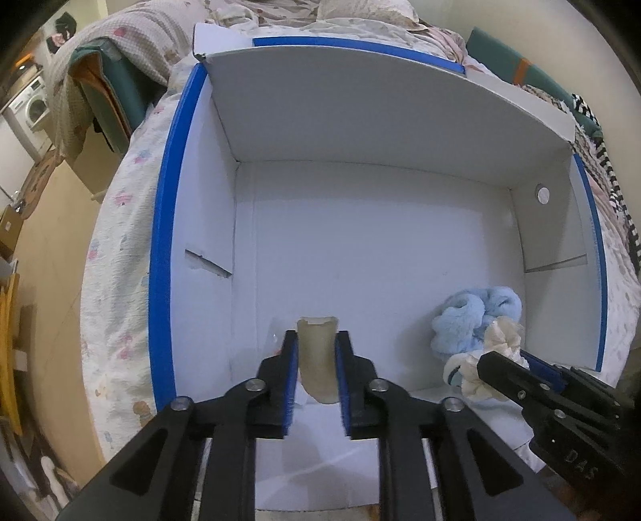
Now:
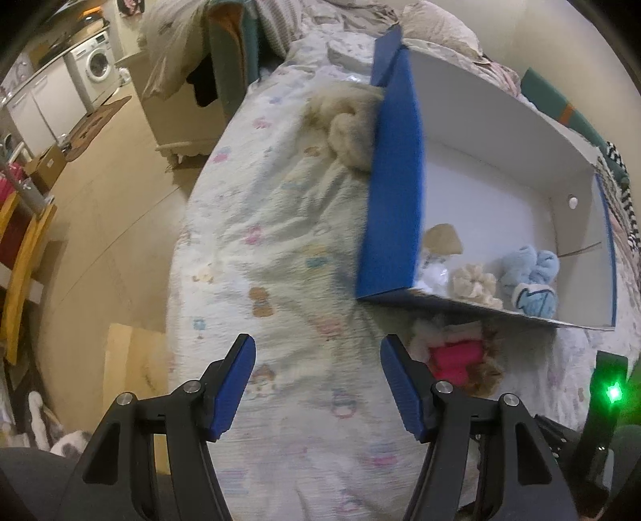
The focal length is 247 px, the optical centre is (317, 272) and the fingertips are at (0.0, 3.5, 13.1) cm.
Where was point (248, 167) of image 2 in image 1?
[111, 265]
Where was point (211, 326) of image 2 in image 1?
[115, 439]
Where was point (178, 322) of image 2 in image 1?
[96, 434]
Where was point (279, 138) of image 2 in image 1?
[135, 217]
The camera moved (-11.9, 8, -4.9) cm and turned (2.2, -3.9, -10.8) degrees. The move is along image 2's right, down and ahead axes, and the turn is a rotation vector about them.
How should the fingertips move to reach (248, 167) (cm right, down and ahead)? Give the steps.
Match in image 1: (111, 265)
Lens distortion: too large to triangulate
Depth by eye ≈ 25.5 cm
Right of the camera ≈ -7.8 cm
Down from the camera ≈ -12.0 cm
Offset = (right, down, depth) − fingertips = (-7.8, -12.0, 25.5) − (0.0, 3.5, 13.1) = (-7.8, -15.5, 12.4) cm
Between the fingers? no
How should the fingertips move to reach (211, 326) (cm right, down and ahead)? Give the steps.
Match in image 1: (115, 439)
Lens distortion: too large to triangulate
Depth by eye ≈ 18.9 cm
Right of the camera ≈ -8.8 cm
Down from the camera ≈ 4.4 cm
Offset = (right, down, depth) − fingertips = (-8.8, 4.4, 18.9) − (0.0, 3.5, 13.1) = (-8.8, 0.9, 5.8) cm
Between the fingers? no
